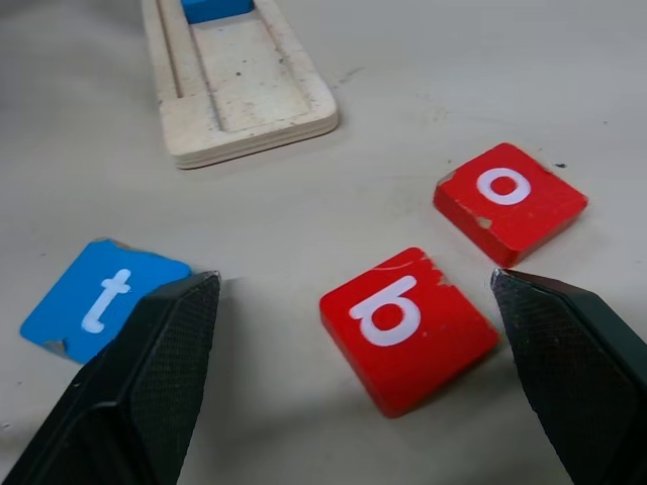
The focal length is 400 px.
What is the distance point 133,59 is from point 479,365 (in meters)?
0.171

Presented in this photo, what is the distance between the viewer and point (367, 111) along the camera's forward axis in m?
0.136

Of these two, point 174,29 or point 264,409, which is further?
point 174,29

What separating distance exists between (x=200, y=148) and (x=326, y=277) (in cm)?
5.9

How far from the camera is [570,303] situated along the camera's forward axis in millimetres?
72

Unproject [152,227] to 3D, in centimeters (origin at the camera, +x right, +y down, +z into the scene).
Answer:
(-4.8, -0.4, 11.5)

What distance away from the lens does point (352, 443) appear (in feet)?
0.262

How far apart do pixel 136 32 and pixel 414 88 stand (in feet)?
0.413

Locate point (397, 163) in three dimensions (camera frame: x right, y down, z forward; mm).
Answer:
(24, -24, 123)

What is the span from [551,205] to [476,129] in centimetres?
3.6

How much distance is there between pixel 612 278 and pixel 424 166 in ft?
0.186

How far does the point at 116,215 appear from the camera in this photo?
118mm

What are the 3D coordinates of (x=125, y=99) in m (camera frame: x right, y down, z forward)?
(-0.073, -0.054, 0.149)

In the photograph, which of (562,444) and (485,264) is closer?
(562,444)

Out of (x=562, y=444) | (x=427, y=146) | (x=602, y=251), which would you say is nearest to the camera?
(x=562, y=444)

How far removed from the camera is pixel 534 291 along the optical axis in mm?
81

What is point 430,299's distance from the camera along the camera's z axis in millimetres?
94

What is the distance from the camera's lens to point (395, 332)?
8.9 centimetres

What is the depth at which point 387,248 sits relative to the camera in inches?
4.17

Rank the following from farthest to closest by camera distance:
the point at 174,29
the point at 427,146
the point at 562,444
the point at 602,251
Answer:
1. the point at 174,29
2. the point at 427,146
3. the point at 602,251
4. the point at 562,444

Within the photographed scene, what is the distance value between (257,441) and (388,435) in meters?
0.027

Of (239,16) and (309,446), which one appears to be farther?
(239,16)

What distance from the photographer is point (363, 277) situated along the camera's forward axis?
0.323 feet
